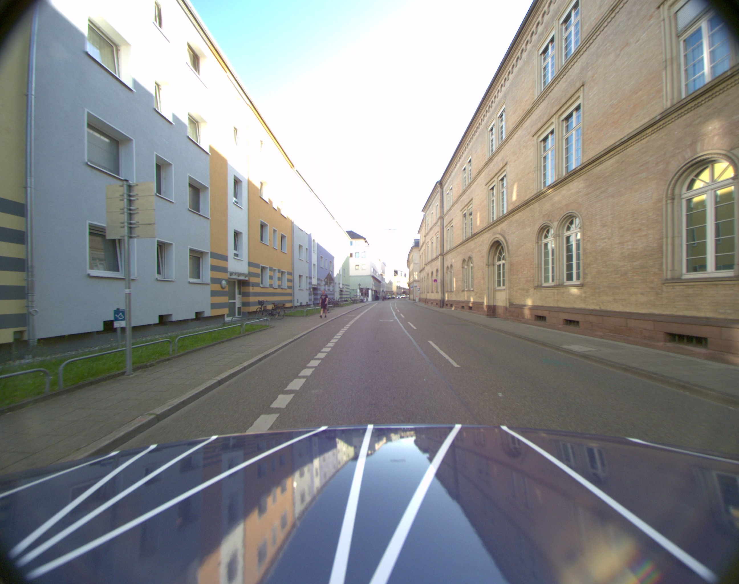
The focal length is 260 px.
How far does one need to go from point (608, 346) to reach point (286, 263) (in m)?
18.8

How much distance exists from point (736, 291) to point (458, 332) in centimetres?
737

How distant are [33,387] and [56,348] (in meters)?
2.27

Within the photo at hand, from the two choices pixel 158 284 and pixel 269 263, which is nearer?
pixel 158 284

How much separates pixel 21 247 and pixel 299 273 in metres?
18.0

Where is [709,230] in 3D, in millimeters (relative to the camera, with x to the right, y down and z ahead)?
(7541, -1430, 5777)

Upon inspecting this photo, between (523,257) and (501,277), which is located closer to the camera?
(523,257)

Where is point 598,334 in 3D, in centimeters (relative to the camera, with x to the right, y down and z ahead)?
(736, 127, 841)

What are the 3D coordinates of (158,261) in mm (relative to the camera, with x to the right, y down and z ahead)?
(-7384, -1164, 9042)

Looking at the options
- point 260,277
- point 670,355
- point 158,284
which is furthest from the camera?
point 260,277

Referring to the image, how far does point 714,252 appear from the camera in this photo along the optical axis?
5.67 metres

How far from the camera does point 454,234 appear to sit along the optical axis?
81.9 feet

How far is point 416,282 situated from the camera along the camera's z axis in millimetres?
62880

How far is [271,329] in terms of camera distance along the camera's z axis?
1137 cm

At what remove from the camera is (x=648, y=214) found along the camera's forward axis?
6.88 metres

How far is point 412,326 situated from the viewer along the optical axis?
13077 mm

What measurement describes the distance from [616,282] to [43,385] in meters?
13.4

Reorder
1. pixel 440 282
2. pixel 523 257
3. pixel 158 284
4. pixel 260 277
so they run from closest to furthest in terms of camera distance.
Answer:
pixel 158 284 < pixel 523 257 < pixel 260 277 < pixel 440 282

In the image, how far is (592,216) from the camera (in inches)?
342

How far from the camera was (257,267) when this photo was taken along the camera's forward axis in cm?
1542

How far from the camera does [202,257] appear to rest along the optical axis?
1097 cm

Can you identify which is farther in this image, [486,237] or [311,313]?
[311,313]

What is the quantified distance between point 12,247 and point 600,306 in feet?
49.0
